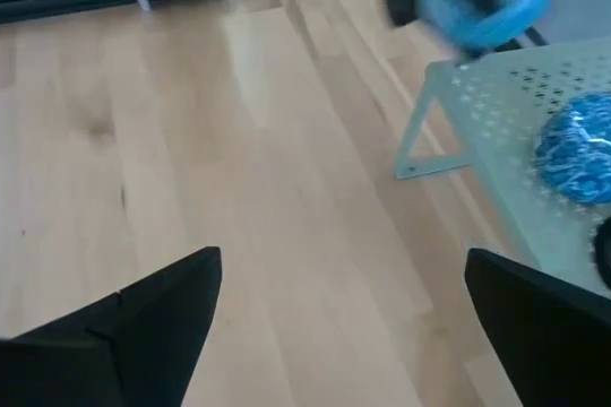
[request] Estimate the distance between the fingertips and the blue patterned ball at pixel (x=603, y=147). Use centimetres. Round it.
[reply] About 18 centimeters
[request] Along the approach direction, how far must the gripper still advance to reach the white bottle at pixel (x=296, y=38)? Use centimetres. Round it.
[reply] There isn't a white bottle in this view.
